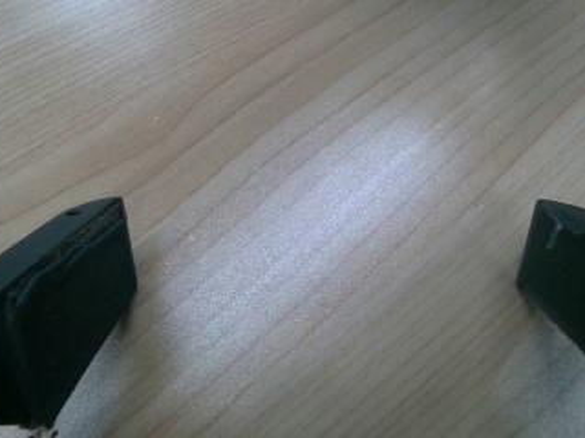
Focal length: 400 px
true distance the spot at pixel [225, 349] to the spot at pixel [86, 121]: 7.8 centimeters.
depth reading for the spot at pixel [86, 121]: 11.7 centimeters.
the spot at pixel [225, 349] camera range: 9.2 centimeters.
the spot at pixel [286, 201] depth from viewpoint: 10.7 centimeters.
